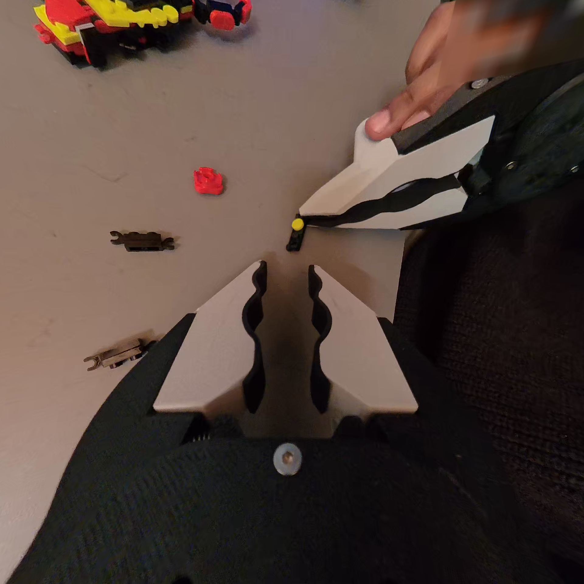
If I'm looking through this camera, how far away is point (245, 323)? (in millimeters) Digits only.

90

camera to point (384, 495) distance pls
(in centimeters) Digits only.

4.5

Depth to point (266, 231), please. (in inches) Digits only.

6.3

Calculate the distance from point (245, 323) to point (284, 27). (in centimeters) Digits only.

25.5

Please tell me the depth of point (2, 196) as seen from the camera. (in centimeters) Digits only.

10.9

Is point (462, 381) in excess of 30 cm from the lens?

No.

